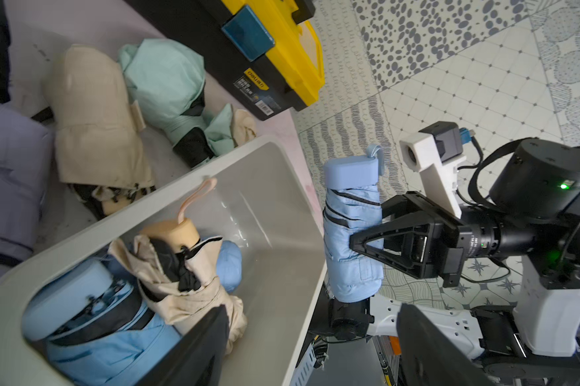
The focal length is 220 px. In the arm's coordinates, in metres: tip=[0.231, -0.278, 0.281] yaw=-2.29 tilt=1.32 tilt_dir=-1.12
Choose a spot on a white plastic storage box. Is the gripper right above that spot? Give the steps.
White plastic storage box: at (275, 206)
Where the gripper would land: (119, 343)
Gap right in the picture ≈ 0.134 m
Gap up in the picture ≈ 0.186 m
Picture right, in the arm's axes = (cos(yaw), sin(yaw)) = (cos(-2.29), sin(-2.29)) = (-0.659, -0.752)
Picture up, in the arm's axes = (-sin(yaw), cos(yaw)) = (0.752, -0.659)
Move = gap right × picture right + gap up × picture up = 0.134 × (-0.659, -0.752) + 0.186 × (0.752, -0.659) = (0.052, -0.223) m
New position = tip + move = (0.231, -0.278) + (0.052, -0.223) = (0.283, -0.501) m
Distance to move = √(0.052² + (-0.223)²) = 0.229 m
Lined up (within 0.02 m)? 0.229 ≥ 0.02, so no
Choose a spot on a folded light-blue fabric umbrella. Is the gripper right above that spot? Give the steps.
Folded light-blue fabric umbrella: at (350, 192)
Where the gripper would land: (119, 343)
Gap right in the picture ≈ 0.084 m
Gap up in the picture ≈ 0.119 m
Picture right, in the arm's axes = (cos(yaw), sin(yaw)) = (cos(-2.29), sin(-2.29)) = (-0.659, -0.752)
Picture up, in the arm's axes = (-sin(yaw), cos(yaw)) = (0.752, -0.659)
Move = gap right × picture right + gap up × picture up = 0.084 × (-0.659, -0.752) + 0.119 × (0.752, -0.659) = (0.034, -0.142) m
New position = tip + move = (0.231, -0.278) + (0.034, -0.142) = (0.265, -0.420) m
Distance to move = √(0.034² + (-0.142)²) = 0.146 m
Lined up (within 0.02 m)? 0.146 ≥ 0.02, so no
